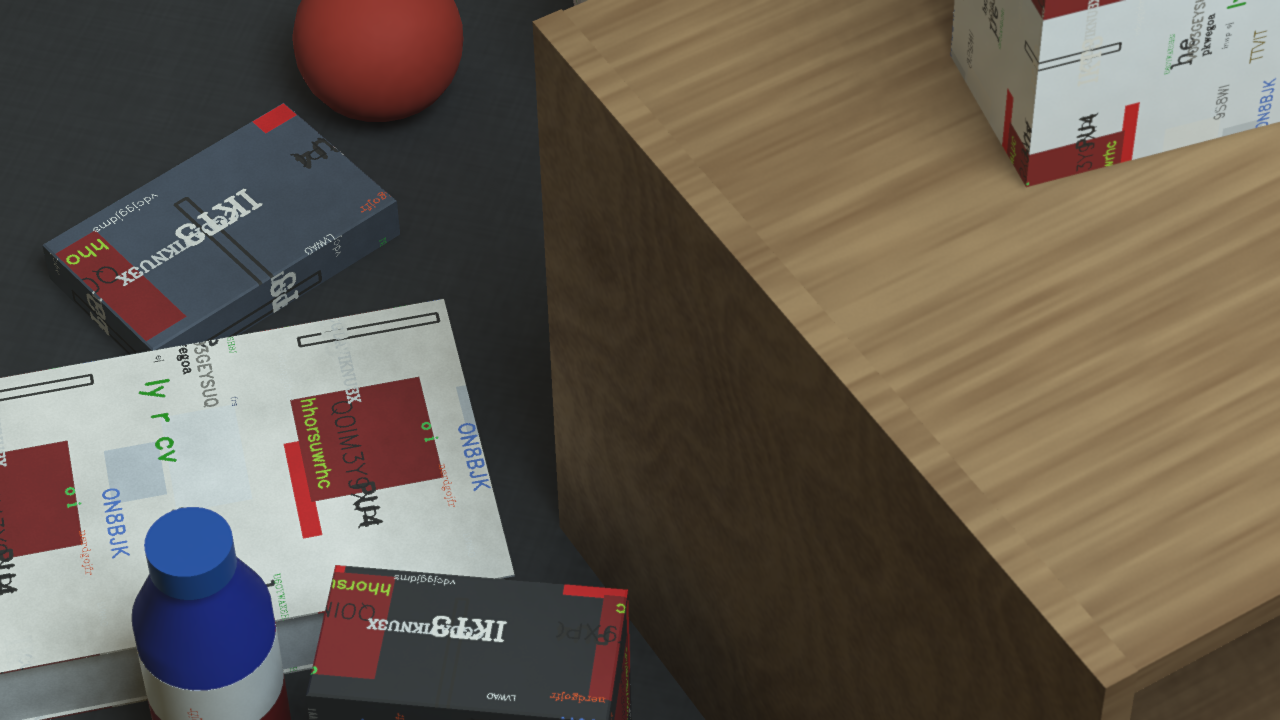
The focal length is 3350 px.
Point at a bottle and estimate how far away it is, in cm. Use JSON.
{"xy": [206, 626], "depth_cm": 114.2}
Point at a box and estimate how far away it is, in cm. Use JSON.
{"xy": [223, 237], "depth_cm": 137.5}
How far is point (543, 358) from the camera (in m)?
1.359
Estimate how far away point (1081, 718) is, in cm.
94.3
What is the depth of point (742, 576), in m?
1.141
